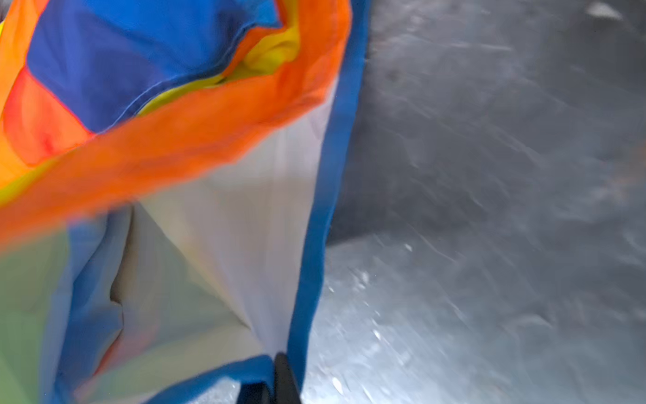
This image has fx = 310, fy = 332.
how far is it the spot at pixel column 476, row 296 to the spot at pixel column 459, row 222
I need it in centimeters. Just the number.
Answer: 2.8
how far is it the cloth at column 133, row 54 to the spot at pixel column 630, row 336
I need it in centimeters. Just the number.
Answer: 25.9
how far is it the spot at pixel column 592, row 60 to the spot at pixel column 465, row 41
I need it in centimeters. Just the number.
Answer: 4.2
